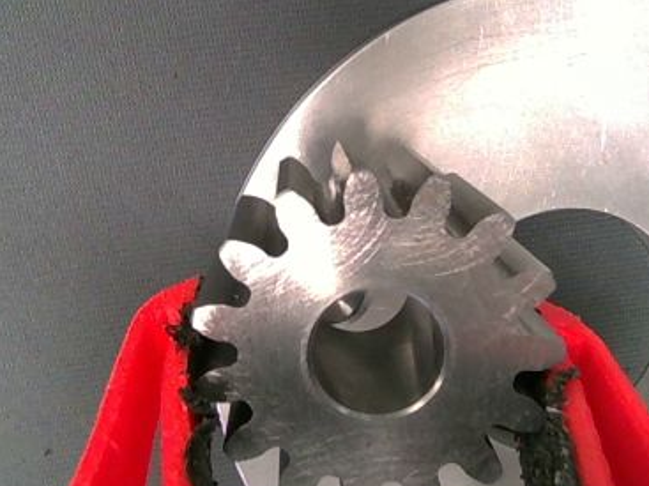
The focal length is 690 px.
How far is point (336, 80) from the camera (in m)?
0.119
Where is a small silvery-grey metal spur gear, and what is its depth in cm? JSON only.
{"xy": [382, 336], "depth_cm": 9.3}
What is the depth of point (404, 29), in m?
0.119
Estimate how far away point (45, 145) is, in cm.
12.4
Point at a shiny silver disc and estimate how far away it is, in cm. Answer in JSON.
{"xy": [556, 92], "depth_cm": 12.2}
